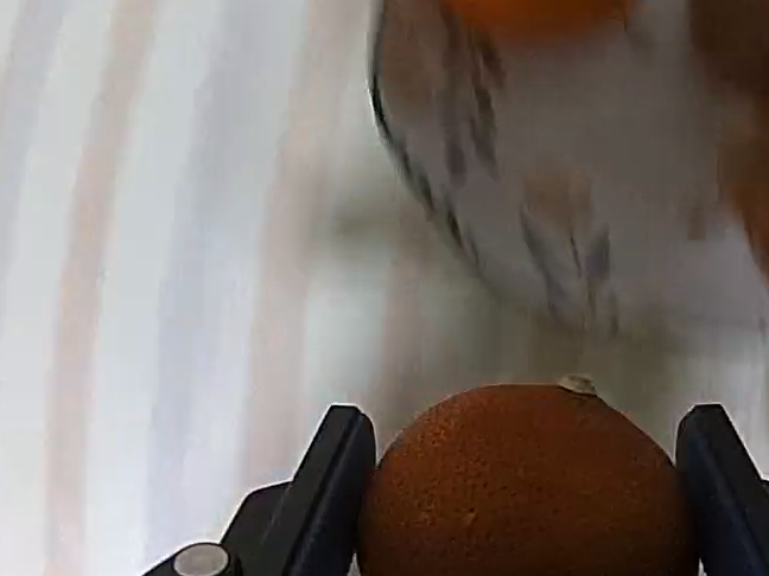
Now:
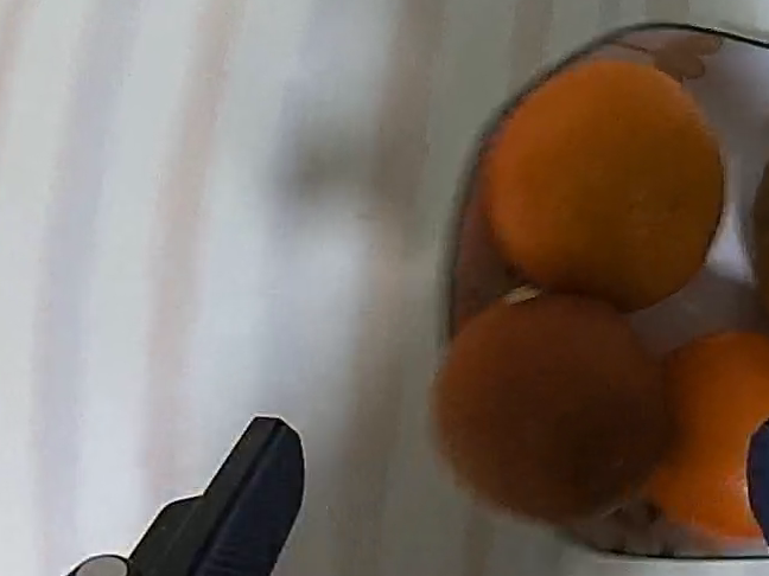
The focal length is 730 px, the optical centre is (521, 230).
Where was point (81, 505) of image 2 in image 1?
[11, 283]
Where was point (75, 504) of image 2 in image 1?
[6, 282]
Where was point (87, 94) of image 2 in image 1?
out of view
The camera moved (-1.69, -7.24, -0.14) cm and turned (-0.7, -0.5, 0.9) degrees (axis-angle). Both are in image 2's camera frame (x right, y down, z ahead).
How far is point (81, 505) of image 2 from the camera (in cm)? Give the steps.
Same point in image 1: (11, 283)
Lens distortion: too large to triangulate
Estimated depth ≈ 19.3 cm
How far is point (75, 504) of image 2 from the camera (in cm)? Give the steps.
Same point in image 1: (6, 282)
Lens distortion: too large to triangulate
Estimated depth ≈ 19.2 cm
